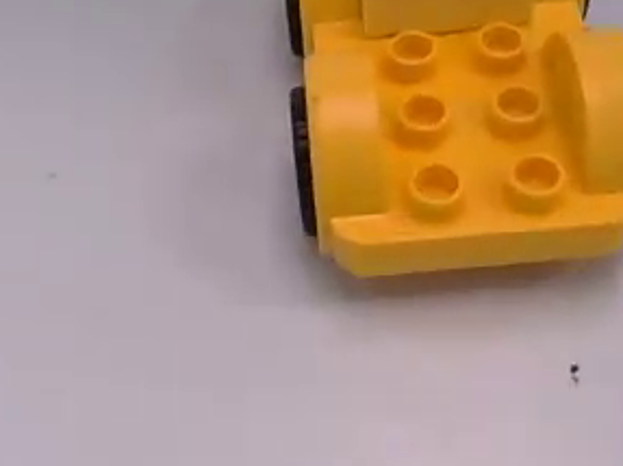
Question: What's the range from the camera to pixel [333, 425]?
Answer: about 13.8cm

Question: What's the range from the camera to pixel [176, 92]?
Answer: about 18.7cm

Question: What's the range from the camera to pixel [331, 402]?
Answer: about 14.0cm

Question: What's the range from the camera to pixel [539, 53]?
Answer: about 15.6cm

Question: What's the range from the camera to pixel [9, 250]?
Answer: about 16.4cm

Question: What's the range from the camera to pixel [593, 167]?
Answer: about 13.5cm

